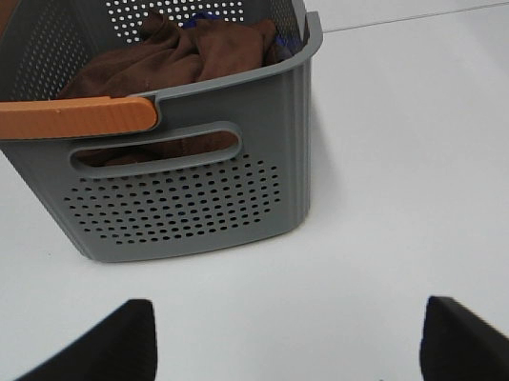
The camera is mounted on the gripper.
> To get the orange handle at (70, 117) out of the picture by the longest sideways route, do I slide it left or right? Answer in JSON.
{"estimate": "right"}
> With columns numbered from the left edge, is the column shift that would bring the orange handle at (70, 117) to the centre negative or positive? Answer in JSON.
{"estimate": "positive"}
